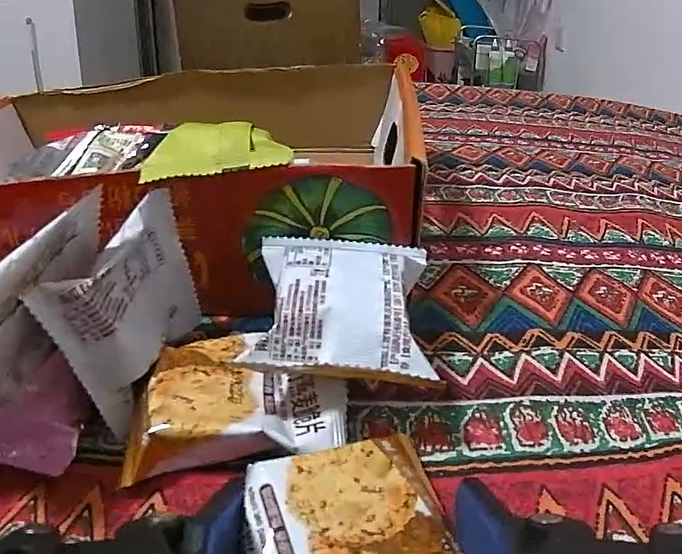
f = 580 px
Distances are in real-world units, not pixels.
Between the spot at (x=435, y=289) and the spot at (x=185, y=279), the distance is 11.4cm.
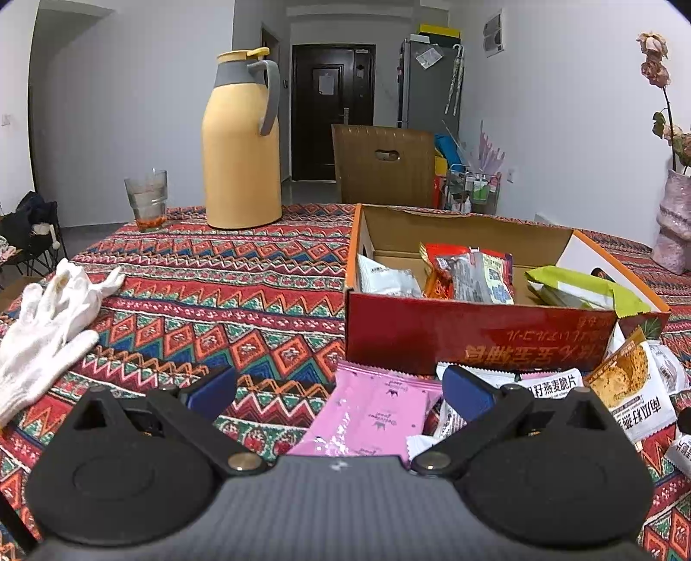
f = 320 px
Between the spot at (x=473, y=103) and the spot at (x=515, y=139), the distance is 87.6cm.
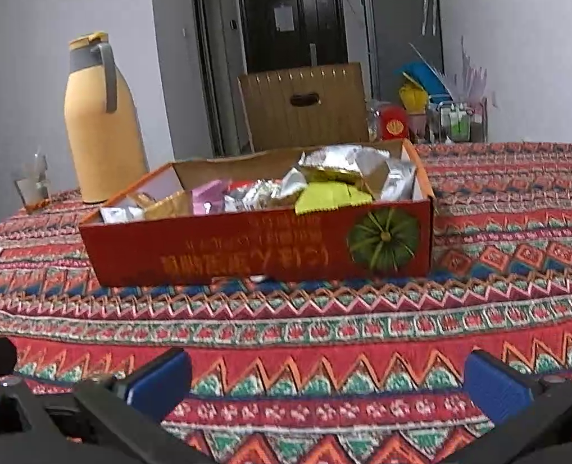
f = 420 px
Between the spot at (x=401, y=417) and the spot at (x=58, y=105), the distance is 347.0cm.
